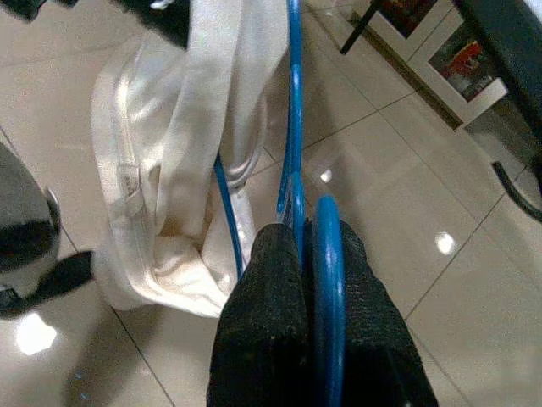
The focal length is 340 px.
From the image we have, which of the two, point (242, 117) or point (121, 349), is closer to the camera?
point (242, 117)

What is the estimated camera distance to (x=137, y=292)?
27.9 cm

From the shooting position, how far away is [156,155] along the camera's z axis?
227mm

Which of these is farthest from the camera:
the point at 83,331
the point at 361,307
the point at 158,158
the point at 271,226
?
the point at 83,331

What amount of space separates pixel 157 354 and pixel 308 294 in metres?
0.693

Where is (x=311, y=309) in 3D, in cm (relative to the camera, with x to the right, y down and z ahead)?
(0.8, 2.2, 6.9)

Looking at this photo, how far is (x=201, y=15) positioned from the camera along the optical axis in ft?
0.500

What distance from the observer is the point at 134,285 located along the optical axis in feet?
0.898

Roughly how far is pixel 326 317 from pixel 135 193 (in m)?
0.207

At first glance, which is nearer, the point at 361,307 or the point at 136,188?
the point at 361,307

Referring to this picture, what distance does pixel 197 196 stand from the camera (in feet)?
0.808

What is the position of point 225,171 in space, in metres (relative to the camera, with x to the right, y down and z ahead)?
(-0.031, -0.019, 0.237)

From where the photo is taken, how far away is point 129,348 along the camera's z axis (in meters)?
0.654

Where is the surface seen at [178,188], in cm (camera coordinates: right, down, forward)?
(-6.4, -0.7, 23.8)

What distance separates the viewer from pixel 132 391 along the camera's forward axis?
625mm

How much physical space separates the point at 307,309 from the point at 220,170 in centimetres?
17.2

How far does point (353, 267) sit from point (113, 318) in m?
0.711

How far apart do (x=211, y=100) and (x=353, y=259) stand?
13.7 centimetres

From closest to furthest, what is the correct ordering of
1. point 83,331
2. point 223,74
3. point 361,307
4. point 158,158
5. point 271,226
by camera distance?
point 361,307 → point 271,226 → point 223,74 → point 158,158 → point 83,331

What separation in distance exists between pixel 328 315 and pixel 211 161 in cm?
17.2

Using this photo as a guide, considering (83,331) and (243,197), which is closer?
(243,197)

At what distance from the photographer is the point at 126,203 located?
23.8 cm

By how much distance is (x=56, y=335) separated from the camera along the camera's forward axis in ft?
2.039
